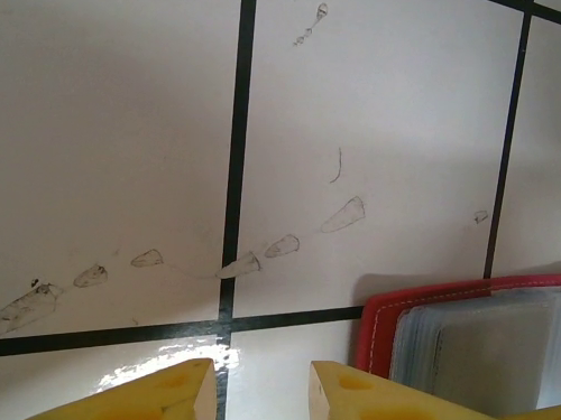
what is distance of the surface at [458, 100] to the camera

about 14.2 cm

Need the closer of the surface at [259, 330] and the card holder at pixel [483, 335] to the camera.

the surface at [259, 330]

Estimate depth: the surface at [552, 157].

about 16.9 cm

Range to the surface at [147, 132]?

about 9.8 cm

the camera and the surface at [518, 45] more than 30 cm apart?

no

